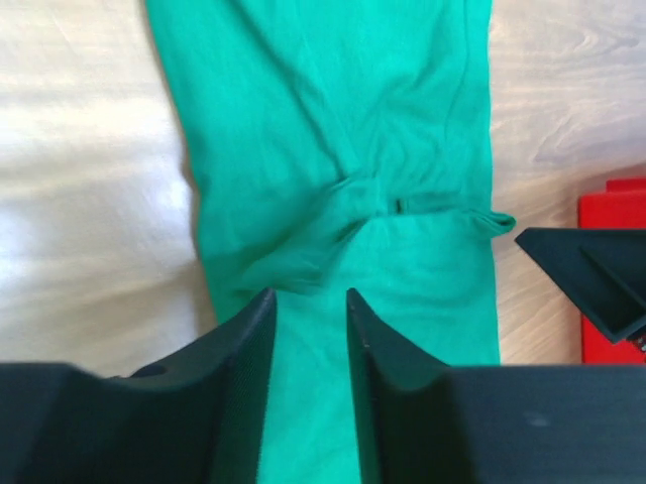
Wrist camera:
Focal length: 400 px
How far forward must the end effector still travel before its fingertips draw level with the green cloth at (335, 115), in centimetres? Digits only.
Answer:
12.0
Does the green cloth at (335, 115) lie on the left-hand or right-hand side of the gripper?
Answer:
right
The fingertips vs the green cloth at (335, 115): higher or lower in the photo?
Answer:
lower
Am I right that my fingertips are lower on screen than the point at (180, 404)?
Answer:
no
